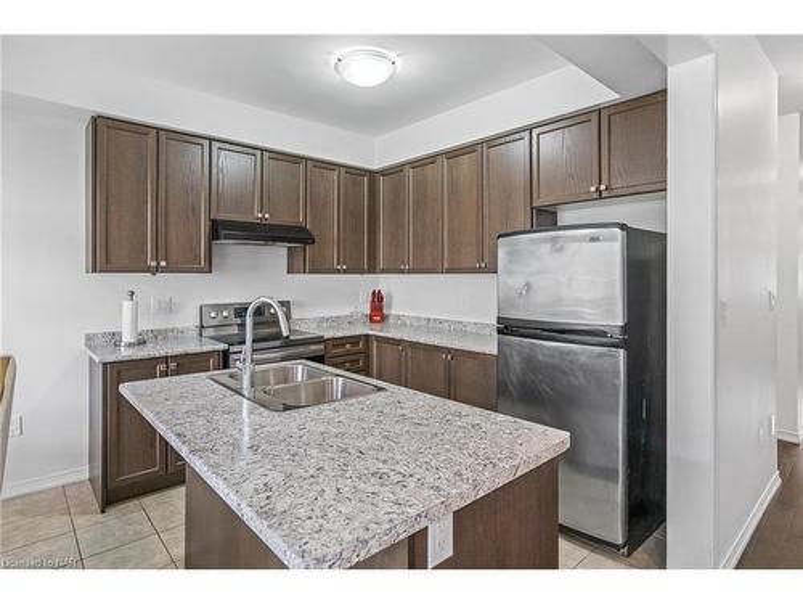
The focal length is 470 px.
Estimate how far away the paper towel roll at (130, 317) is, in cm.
293.6
